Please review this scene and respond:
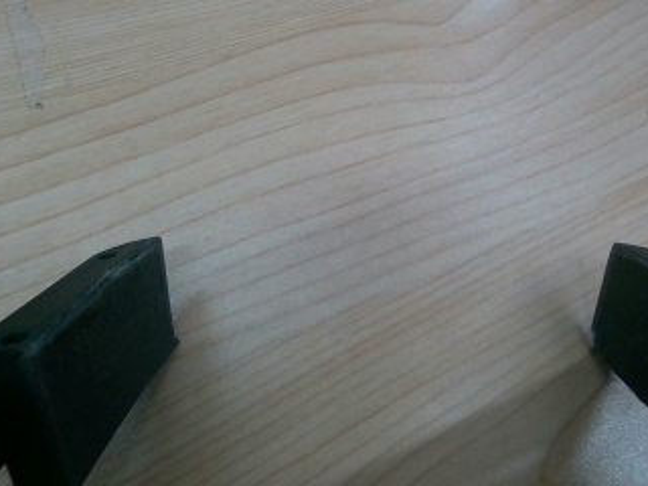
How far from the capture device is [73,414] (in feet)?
0.202

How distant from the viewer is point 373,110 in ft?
0.405

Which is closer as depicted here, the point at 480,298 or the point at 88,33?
the point at 480,298

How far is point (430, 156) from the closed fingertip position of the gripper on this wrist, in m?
0.034

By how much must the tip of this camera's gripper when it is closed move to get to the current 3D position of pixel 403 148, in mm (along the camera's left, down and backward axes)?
(-8, -33, -5)

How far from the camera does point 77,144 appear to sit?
0.397 feet

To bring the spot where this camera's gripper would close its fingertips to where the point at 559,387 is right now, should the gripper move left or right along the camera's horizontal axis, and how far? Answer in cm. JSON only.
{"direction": "right", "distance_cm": 3.6}

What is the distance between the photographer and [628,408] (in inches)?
3.49

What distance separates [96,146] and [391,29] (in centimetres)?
9.4

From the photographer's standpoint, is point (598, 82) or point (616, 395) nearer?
point (616, 395)

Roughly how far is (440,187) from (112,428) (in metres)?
0.088

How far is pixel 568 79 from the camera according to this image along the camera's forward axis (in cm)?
12.7

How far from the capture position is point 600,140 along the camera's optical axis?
117mm

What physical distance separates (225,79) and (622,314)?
0.115 metres

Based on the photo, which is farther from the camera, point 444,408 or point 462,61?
point 462,61

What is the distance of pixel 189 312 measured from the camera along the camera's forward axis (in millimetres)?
101

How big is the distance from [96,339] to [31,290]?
51 mm

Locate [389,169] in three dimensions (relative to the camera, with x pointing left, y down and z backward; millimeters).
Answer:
(-17, -19, -115)

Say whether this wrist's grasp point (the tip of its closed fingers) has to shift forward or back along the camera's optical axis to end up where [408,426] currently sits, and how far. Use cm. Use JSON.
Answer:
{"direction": "back", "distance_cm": 2.4}

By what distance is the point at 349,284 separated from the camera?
0.102 meters

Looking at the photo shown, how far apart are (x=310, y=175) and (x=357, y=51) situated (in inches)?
1.82

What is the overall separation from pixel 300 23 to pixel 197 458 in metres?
0.125

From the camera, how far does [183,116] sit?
0.408 feet

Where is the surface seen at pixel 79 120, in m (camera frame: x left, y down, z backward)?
(0.068, -0.034, -0.125)

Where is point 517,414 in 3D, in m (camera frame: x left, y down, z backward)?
(-0.040, 0.035, -0.089)
